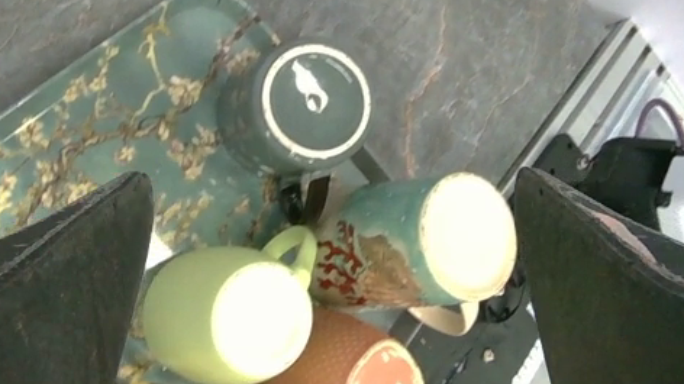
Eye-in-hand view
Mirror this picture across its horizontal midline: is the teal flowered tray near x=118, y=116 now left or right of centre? left
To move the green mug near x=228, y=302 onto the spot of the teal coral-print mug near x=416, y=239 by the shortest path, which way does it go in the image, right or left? right
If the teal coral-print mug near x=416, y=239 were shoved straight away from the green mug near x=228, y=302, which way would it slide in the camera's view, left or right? right
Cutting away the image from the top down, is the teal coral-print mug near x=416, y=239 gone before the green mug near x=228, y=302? yes
